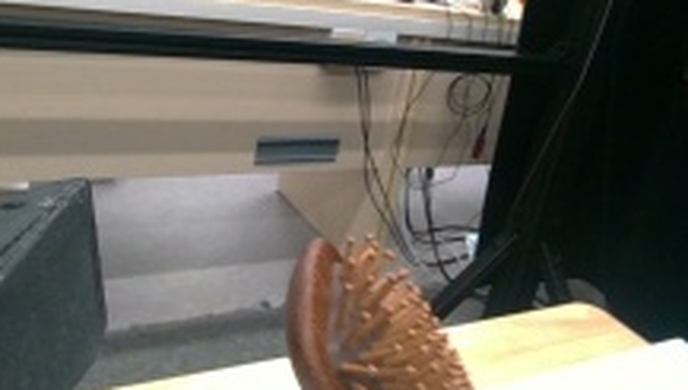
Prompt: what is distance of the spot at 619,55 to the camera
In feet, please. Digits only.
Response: 4.6

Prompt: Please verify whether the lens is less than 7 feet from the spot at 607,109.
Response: Yes.

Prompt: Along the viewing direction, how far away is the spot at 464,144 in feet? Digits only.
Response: 6.0

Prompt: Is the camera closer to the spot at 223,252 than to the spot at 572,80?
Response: No.

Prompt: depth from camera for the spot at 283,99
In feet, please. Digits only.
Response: 5.0

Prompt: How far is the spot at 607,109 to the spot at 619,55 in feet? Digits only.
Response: 0.4

